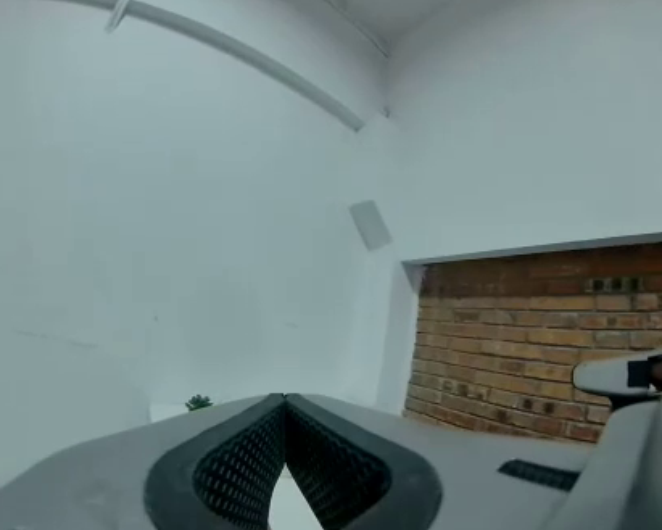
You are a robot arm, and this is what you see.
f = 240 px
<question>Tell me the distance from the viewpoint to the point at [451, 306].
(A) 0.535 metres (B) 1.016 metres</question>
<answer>B</answer>
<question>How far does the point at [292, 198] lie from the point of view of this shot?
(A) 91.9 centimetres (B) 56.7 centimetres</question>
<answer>A</answer>
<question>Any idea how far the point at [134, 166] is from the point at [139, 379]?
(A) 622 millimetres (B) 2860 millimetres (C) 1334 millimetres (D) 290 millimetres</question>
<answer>A</answer>
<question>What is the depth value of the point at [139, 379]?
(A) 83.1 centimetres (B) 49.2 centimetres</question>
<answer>B</answer>
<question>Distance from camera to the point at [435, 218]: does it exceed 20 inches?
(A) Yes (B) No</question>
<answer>A</answer>
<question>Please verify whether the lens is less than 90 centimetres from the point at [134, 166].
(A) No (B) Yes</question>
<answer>B</answer>
